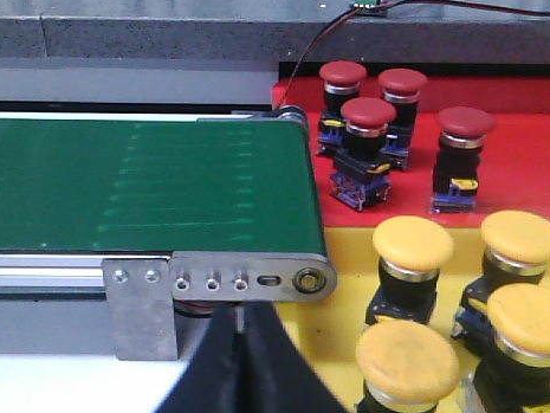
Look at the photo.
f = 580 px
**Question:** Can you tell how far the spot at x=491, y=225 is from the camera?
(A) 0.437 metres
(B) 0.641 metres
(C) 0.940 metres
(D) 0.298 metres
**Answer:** D

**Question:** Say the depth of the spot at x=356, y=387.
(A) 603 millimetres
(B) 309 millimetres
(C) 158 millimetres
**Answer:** B

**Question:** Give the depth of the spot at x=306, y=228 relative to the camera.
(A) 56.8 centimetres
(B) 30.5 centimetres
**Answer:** B

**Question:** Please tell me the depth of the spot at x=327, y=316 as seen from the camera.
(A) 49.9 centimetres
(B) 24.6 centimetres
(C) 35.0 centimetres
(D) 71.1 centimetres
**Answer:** C

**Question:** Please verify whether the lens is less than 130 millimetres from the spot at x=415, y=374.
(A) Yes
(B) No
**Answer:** B

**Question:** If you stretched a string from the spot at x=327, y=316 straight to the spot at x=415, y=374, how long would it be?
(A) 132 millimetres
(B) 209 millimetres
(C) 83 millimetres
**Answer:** A

